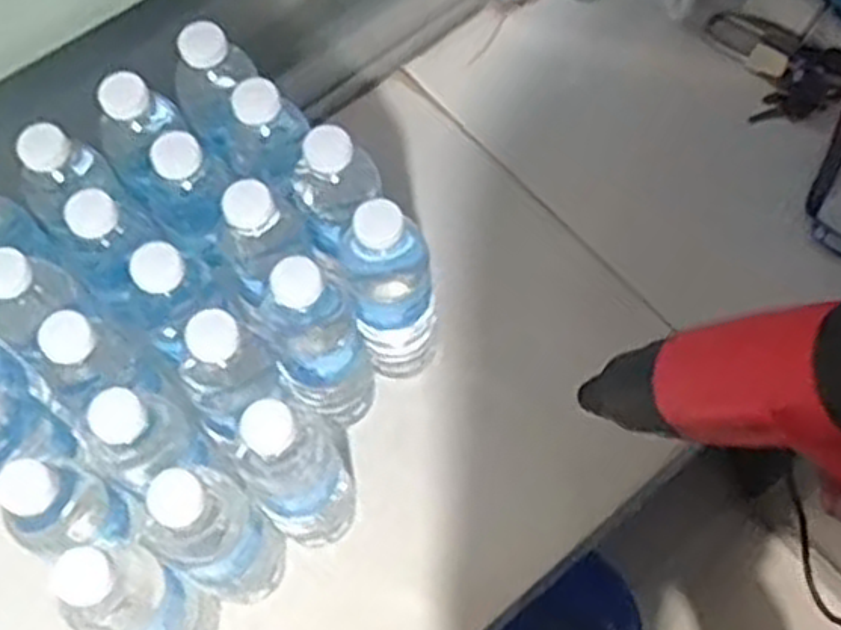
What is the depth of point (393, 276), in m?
0.717
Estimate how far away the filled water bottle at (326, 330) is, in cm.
72.8
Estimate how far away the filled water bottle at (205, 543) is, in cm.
67.1
